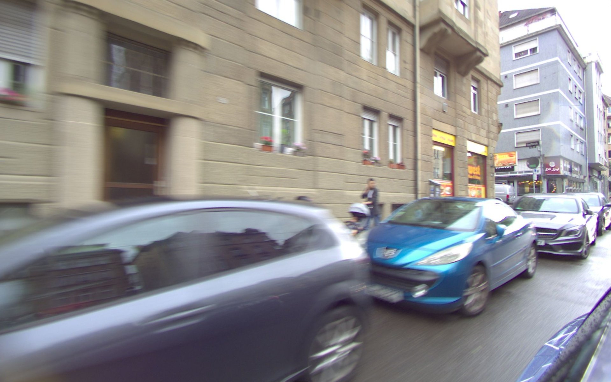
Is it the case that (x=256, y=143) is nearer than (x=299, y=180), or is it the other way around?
(x=256, y=143)

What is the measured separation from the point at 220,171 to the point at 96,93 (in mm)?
2501

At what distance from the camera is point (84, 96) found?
5.00 metres

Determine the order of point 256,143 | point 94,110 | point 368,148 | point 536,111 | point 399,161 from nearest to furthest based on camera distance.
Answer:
1. point 94,110
2. point 256,143
3. point 368,148
4. point 399,161
5. point 536,111

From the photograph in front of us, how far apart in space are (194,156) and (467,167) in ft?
42.2

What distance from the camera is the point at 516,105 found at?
30.5m

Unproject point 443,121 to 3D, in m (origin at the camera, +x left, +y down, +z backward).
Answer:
(-6.04, -2.68, -13.41)

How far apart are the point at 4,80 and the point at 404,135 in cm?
1062

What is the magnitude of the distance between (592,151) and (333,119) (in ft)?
138

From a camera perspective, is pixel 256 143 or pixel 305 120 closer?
pixel 256 143

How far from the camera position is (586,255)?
6.99 metres

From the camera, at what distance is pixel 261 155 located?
24.2 feet

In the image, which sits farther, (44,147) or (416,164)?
(416,164)

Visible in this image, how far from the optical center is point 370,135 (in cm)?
1099

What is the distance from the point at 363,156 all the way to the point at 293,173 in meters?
3.04

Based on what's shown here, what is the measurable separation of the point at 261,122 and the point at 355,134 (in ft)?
9.87

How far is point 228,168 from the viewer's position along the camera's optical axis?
6.72m

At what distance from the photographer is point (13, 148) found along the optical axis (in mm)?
4582

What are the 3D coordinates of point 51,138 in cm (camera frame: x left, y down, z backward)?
(386, -72, -488)

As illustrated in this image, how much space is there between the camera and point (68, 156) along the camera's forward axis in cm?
490

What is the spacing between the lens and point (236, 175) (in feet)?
22.5

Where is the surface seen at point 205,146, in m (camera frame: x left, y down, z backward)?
(1.95, -0.80, -6.42)

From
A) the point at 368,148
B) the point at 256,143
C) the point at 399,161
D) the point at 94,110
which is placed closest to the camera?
the point at 94,110
